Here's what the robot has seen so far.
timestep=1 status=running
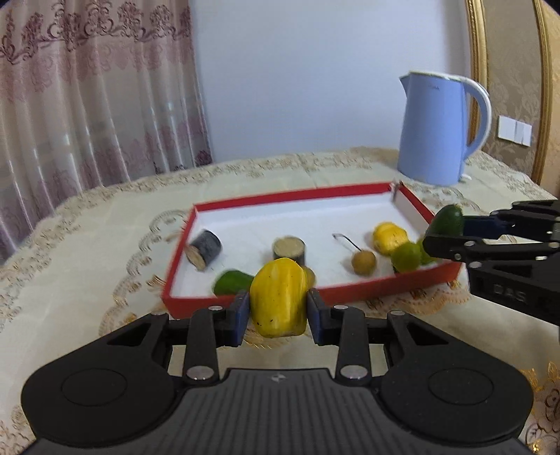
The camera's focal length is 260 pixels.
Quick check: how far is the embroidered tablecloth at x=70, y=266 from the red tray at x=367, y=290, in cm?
Roughly 42.7 centimeters.

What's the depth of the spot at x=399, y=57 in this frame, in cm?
Roughly 81.0 centimeters.

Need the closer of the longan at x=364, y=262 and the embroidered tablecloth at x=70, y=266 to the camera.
The longan.

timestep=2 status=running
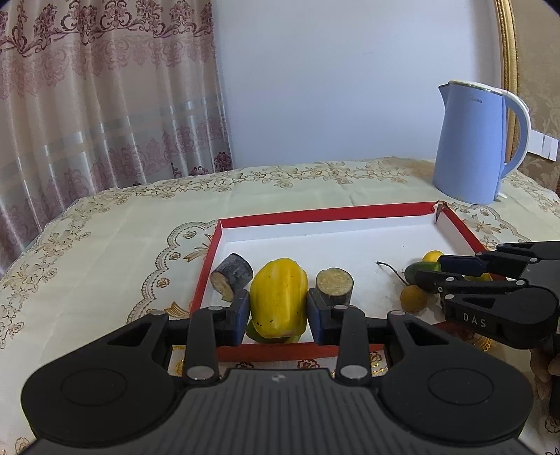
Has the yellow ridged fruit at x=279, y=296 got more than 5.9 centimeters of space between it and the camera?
Yes.

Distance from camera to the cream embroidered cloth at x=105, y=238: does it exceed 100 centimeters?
No.

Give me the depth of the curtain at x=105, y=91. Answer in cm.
Roughly 66.6 centimeters.

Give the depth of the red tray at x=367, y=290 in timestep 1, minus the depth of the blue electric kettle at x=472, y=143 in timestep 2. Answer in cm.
-13.0 centimeters.

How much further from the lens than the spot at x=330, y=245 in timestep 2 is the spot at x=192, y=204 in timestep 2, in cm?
Roughly 13.7 centimeters.

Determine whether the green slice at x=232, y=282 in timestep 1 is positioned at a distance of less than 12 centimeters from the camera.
No.

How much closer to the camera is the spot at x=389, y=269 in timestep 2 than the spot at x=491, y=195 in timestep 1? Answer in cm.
13.2 centimeters.

